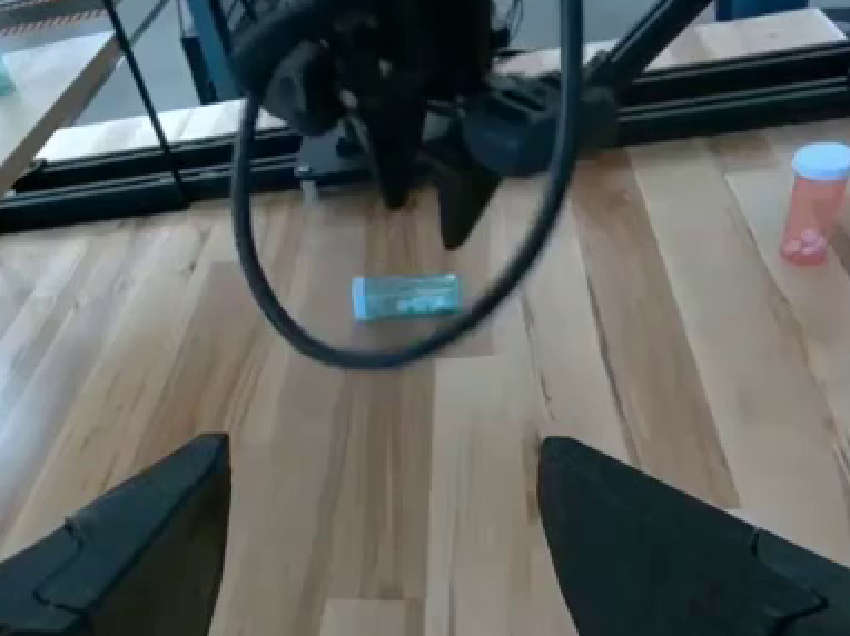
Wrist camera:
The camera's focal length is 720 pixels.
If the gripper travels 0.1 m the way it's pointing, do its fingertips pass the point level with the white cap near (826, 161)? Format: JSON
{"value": false}
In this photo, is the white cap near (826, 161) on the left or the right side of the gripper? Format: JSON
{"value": "right"}
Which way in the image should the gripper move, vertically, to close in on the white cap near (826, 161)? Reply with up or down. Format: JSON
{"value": "up"}
